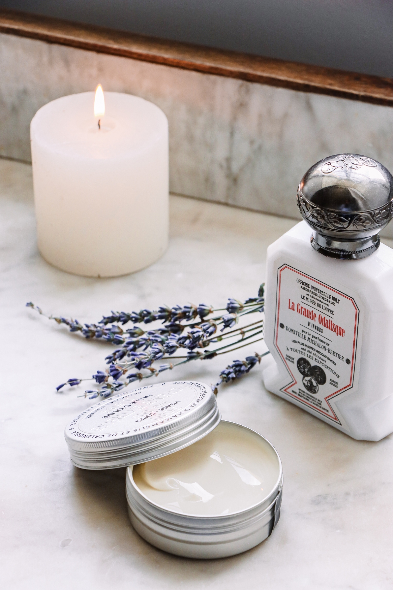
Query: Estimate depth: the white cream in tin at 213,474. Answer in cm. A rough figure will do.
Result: 48 cm
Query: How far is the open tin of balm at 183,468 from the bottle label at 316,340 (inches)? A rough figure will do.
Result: 4 in
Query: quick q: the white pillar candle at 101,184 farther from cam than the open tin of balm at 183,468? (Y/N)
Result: Y
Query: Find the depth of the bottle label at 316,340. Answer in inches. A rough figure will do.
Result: 20 in
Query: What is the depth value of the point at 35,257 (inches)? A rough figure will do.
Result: 26 in
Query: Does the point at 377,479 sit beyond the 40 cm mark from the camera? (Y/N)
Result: Y
